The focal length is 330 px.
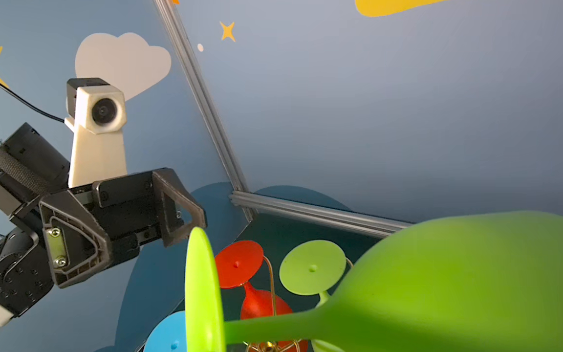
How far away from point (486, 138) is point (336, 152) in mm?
274

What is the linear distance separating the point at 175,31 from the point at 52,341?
78.2 centimetres

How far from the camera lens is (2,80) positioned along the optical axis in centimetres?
56.8

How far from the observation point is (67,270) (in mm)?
217

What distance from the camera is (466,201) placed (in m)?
0.70

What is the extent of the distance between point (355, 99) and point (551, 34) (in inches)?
10.99

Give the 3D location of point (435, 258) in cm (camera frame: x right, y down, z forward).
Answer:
(5.9, 3.1, 14.5)

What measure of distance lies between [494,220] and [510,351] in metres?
0.05

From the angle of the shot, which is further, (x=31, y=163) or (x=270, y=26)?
(x=270, y=26)

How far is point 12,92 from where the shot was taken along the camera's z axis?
57.8 cm

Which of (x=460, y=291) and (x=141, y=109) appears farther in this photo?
(x=141, y=109)

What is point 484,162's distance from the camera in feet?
2.11

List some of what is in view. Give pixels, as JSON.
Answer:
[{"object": "lime wine glass", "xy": [497, 317]}, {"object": "red glass", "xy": [257, 296]}]

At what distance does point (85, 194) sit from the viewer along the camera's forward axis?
0.24m

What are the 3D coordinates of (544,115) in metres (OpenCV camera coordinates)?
(0.365, -0.081, 0.559)

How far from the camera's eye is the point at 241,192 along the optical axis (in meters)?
1.07

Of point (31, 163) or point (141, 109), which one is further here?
point (141, 109)

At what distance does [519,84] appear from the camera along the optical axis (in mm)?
552
